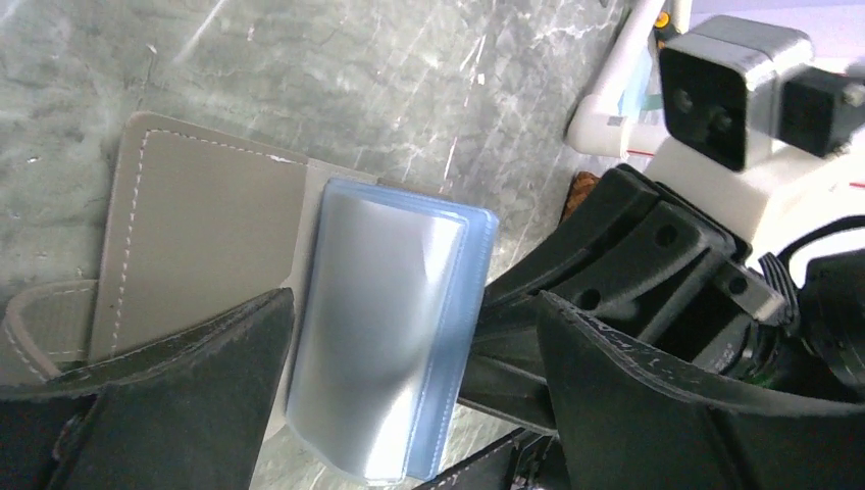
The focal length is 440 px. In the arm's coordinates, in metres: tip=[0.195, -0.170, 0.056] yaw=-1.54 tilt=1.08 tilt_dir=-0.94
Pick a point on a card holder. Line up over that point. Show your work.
Card holder: pixel (404, 245)
Spot straight below the gripper: (317, 268)
Gap right in the image ≈ 0.000 m
Gap up in the image ≈ 0.019 m
Image right, in the arm's axes = (cos(yaw), sin(yaw)) = (cos(-1.54), sin(-1.54)) = (0.031, -1.000)
Image up, in the arm's axes = (-sin(yaw), cos(yaw)) = (1.000, 0.031)
Move = gap right × image right + gap up × image up = 0.000 × (0.031, -1.000) + 0.019 × (1.000, 0.031) = (0.019, 0.001) m
New position = tip + move = (0.195, -0.170) + (0.019, 0.001) = (0.214, -0.169) m
Length of the move = √(0.019² + 0.001²) = 0.019 m
Lined up before the move (within 0.02 m)? 0.019 < 0.02, so yes
